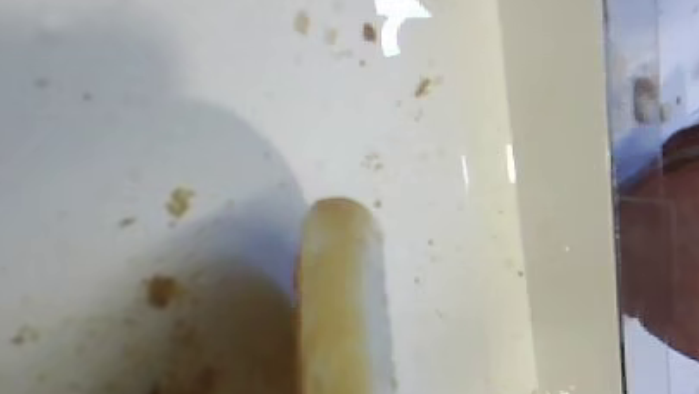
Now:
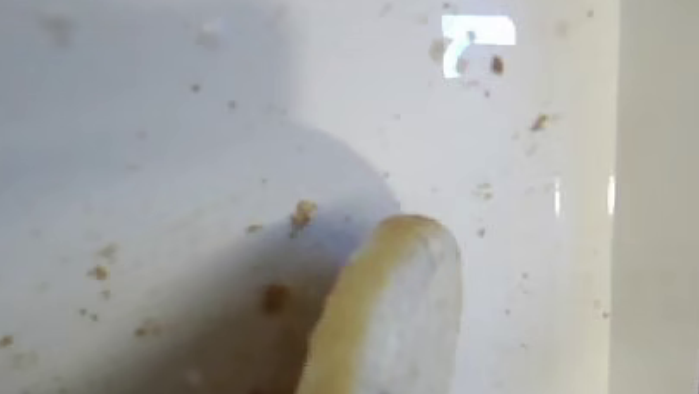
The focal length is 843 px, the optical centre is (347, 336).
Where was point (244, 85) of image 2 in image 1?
[96, 77]
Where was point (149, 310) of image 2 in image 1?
[25, 316]
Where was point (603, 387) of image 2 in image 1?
[528, 346]
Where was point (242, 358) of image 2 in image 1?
[136, 355]
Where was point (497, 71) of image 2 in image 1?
[370, 39]
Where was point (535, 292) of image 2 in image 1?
[443, 258]
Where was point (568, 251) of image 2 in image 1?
[472, 213]
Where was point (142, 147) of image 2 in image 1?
out of view
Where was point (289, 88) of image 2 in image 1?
[146, 76]
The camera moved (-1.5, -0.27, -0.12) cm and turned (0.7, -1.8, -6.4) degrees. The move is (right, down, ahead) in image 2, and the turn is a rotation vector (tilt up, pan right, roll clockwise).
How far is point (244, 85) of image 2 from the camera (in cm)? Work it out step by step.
Match in image 1: (96, 77)
Lens distortion: small
With the camera's turn undone = (96, 77) rotated by (-0.7, 1.8, 6.4) degrees = (155, 66)
Parallax in x = 155 − 244 = -89 px
Pixels from centre = 155 − 347 = -192 px
Depth = (focal length × move right − pixels from centre × move ahead) ÷ parallax = (843 × (-1.5) − (-192) × (-0.12)) ÷ (-89) = (-1264.5 − 23.04) ÷ (-89) = -1287.54 ÷ (-89) = 14.5 cm
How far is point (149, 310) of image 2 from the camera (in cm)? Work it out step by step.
Match in image 1: (25, 316)
Lens distortion: small
With the camera's turn undone = (25, 316) rotated by (-0.7, 1.8, 6.4) degrees = (59, 293)
Parallax in x = 59 − 149 = -90 px
Pixels from centre = 59 − 347 = -288 px
Depth = (focal length × move right − pixels from centre × move ahead) ÷ parallax = (843 × (-1.5) − (-288) × (-0.12)) ÷ (-90) = (-1264.5 − 34.56) ÷ (-90) = -1299.06 ÷ (-90) = 14.4 cm
